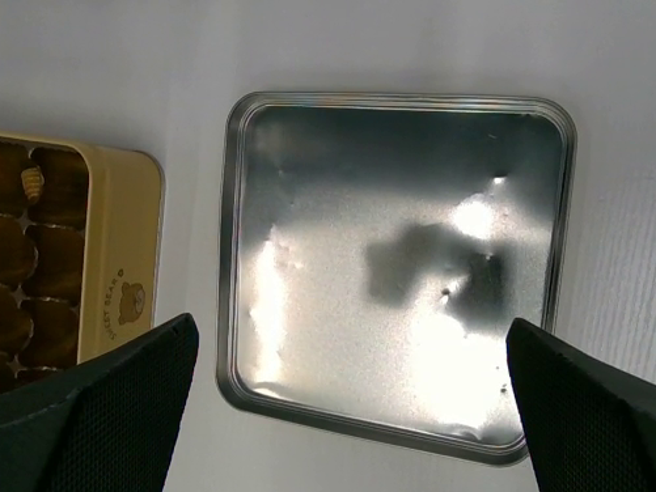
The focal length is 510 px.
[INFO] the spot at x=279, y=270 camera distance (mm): 303
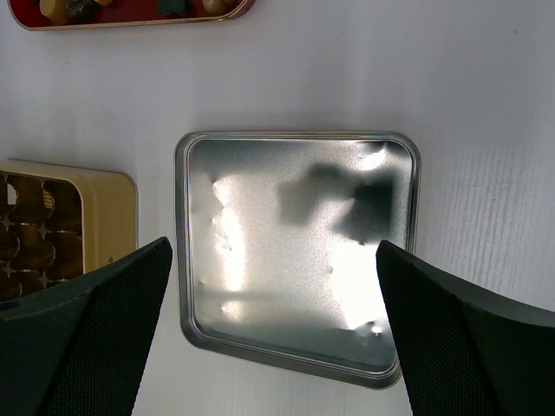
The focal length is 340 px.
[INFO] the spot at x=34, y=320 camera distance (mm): 67
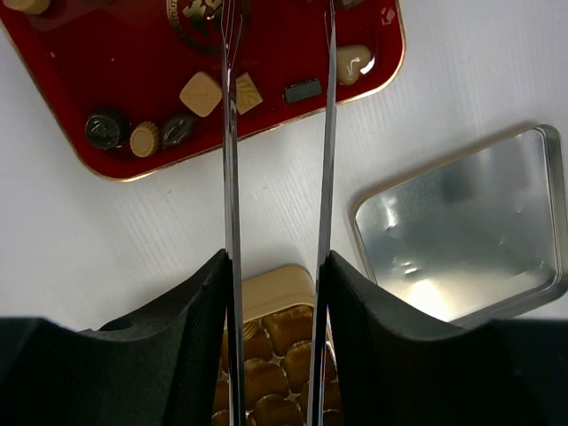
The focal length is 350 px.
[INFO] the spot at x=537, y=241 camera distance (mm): 333
